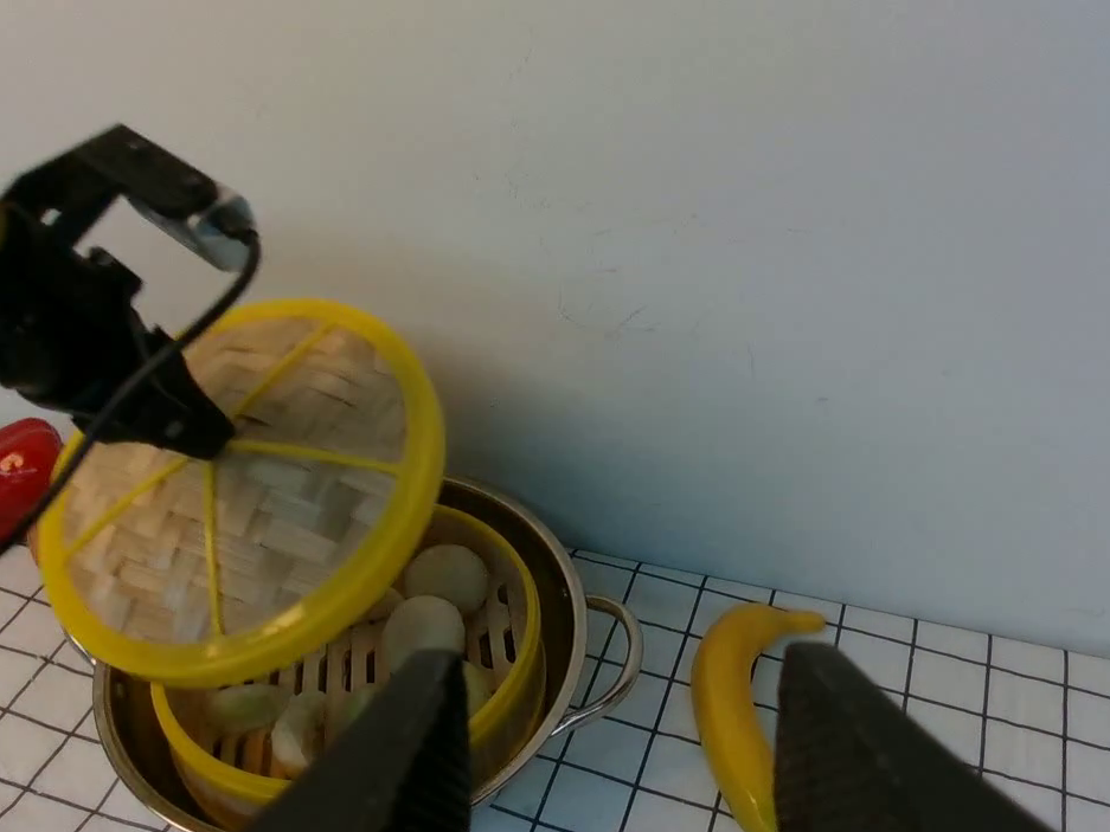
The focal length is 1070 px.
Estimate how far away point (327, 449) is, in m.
0.563
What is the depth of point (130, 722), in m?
0.606
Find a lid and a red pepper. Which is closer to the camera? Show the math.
Lid: at (216, 560), depth ≈ 53.1 cm
Red pepper: at (0, 481), depth ≈ 76.3 cm
Compare the depths: 53.1 < 76.3
Closer: lid
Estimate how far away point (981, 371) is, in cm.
59.7
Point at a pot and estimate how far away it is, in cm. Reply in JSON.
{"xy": [132, 735], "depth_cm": 60.0}
